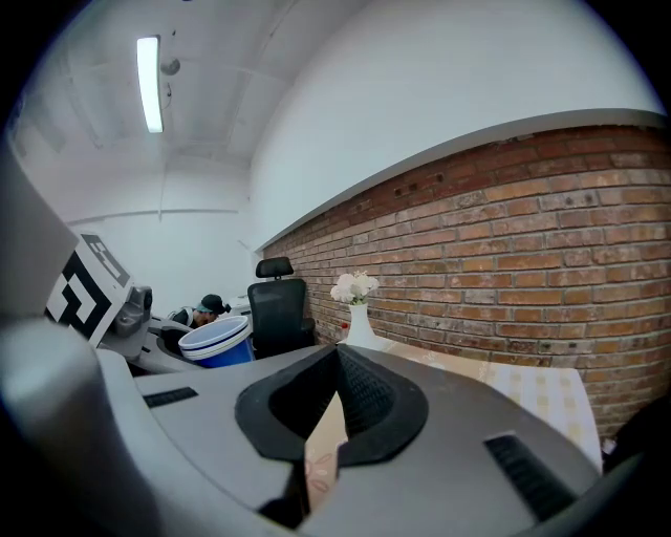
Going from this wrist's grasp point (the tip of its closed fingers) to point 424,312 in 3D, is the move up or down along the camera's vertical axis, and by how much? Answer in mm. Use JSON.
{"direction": "down", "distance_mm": 140}

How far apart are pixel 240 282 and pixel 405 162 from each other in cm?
256.3

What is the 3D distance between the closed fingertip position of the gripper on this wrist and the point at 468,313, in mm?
634

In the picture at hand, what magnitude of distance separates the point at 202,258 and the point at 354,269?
2.34m

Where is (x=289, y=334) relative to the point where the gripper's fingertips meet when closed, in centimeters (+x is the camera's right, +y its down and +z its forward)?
(-37.4, 49.1, 109.9)

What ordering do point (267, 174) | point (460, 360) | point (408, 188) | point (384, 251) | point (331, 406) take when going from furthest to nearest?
point (267, 174)
point (384, 251)
point (408, 188)
point (460, 360)
point (331, 406)

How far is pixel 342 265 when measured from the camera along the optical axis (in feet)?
3.28

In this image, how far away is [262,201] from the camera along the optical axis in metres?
1.79

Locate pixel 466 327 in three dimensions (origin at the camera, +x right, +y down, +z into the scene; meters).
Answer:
(0.494, 0.232, 0.486)

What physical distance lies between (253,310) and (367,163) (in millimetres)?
1334

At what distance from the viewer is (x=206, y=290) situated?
1.94 metres

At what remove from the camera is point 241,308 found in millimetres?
1576

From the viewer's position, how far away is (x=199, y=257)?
6.293ft

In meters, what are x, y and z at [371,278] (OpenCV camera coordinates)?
(0.104, 0.034, 0.467)

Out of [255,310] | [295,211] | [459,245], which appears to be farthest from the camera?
[255,310]

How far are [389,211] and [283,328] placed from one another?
1147 mm

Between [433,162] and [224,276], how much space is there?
2.70 m

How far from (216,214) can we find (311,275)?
206.8cm

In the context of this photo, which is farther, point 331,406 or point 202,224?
point 202,224

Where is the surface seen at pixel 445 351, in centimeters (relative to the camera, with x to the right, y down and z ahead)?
(45.6, 35.7, 54.6)

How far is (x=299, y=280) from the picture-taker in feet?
4.43

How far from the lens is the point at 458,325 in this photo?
50.8 cm

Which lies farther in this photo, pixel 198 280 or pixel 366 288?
pixel 198 280

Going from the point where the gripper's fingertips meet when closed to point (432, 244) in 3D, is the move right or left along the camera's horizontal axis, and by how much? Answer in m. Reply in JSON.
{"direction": "right", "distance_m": 0.389}

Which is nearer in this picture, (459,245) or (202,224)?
(459,245)

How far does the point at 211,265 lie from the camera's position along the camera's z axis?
6.615 ft

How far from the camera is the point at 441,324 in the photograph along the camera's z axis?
0.56m
